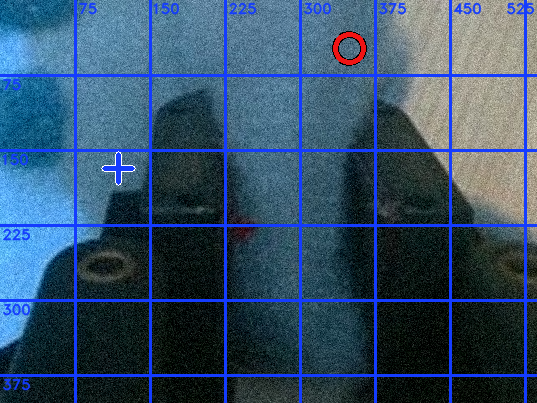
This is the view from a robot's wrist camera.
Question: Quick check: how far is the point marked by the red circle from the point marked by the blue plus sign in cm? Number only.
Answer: 3.3

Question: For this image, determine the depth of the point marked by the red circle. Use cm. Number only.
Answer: 8.6

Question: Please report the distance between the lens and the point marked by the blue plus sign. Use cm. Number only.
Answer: 9.2

